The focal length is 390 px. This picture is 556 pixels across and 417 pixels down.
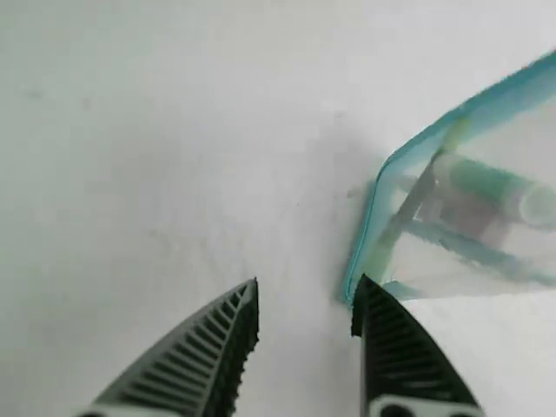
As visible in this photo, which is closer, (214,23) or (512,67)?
(512,67)

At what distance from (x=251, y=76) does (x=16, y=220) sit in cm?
24.8

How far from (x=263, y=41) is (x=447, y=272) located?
0.945 ft

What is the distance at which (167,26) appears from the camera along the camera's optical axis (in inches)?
16.81

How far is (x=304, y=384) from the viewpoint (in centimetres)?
26.5

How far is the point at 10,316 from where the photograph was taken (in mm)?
299

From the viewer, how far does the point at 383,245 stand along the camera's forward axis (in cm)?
30.2

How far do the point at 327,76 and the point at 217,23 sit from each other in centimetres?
14.1

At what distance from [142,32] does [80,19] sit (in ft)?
0.258

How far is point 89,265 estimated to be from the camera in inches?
12.33

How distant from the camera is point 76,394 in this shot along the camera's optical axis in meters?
0.272

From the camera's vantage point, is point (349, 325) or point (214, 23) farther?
point (214, 23)

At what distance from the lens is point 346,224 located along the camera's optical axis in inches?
12.35

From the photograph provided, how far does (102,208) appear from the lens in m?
0.335

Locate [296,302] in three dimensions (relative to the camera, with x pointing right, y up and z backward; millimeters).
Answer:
(13, -68, -289)

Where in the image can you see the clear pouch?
(470, 216)

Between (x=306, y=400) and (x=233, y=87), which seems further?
(x=233, y=87)

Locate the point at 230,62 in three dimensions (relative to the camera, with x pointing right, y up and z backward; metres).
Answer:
(-0.049, 0.149, -0.399)
